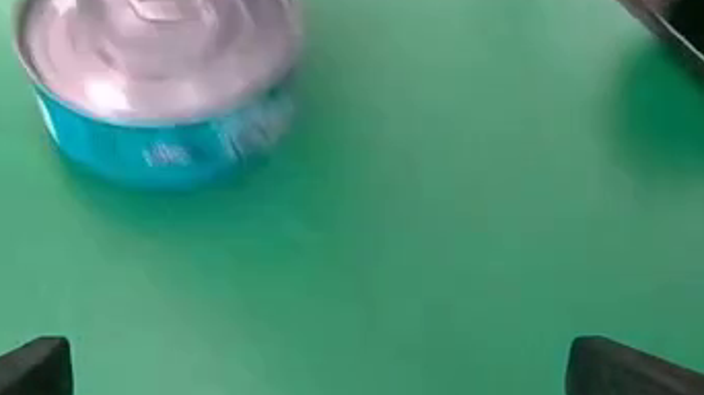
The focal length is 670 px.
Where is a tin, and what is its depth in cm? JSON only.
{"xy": [161, 50], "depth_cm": 19.4}
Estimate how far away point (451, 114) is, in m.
0.228
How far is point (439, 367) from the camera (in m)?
0.180
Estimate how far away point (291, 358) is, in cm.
18.0
